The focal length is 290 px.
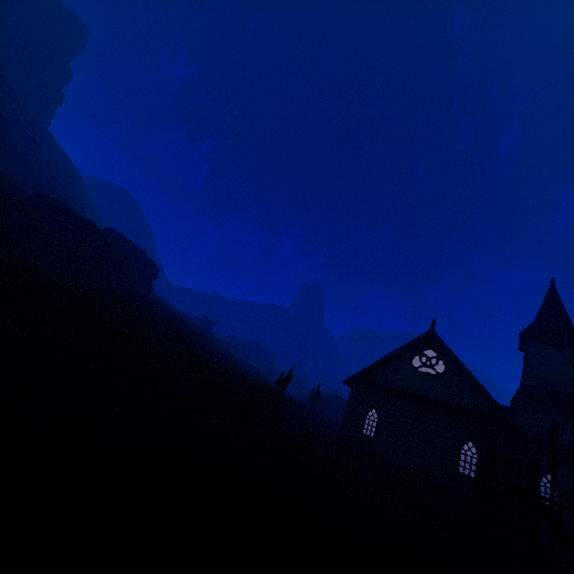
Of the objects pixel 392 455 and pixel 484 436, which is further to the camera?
pixel 392 455

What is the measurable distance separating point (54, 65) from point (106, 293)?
200 feet

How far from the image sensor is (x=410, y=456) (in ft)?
60.5

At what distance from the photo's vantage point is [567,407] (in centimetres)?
1994

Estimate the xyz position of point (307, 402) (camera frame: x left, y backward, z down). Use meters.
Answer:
(-3.75, -53.34, 21.42)

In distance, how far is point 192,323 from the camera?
55438 millimetres

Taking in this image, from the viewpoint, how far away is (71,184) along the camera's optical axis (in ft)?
173

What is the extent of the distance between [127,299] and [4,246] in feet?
30.3

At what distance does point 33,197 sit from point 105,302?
2132 centimetres

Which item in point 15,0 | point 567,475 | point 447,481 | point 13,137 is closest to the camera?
point 447,481

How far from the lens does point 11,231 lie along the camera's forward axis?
21422 mm

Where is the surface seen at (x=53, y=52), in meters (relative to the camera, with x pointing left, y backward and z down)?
(44.01, -54.06, -44.18)

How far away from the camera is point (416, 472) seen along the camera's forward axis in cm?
1791

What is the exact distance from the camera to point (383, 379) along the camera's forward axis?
851 inches

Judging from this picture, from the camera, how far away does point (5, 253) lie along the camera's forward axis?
18.2 metres

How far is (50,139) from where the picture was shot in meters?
51.6

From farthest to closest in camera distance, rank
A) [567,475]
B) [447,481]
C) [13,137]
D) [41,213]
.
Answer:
[13,137], [41,213], [567,475], [447,481]

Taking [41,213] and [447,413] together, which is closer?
[447,413]

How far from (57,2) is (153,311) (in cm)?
7178

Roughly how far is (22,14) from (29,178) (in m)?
37.4

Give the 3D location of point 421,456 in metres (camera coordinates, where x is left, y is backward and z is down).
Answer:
(-8.48, -18.16, 10.75)

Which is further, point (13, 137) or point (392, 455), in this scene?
point (13, 137)

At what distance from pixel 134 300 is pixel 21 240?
9.21 m
